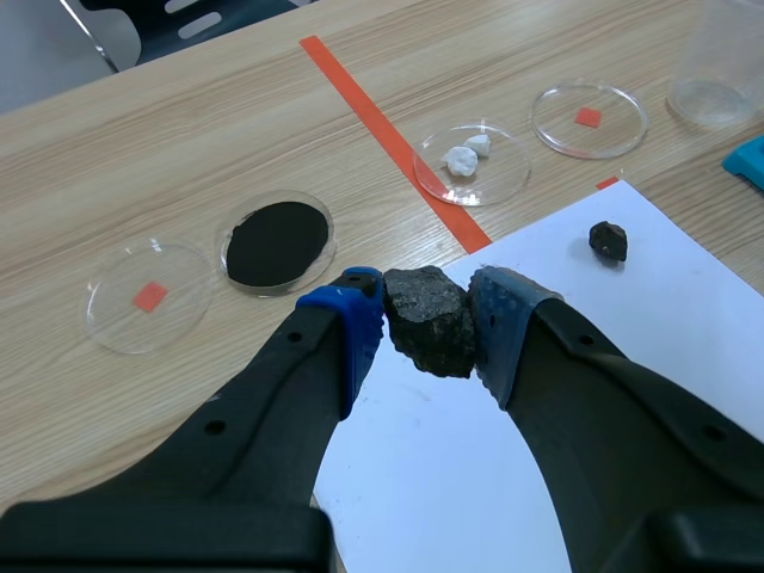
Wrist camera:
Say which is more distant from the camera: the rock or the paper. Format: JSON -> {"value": "paper"}
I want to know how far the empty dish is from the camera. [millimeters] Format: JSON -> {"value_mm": 330}
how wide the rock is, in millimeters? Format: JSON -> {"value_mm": 25}
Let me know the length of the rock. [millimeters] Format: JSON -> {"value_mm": 35}
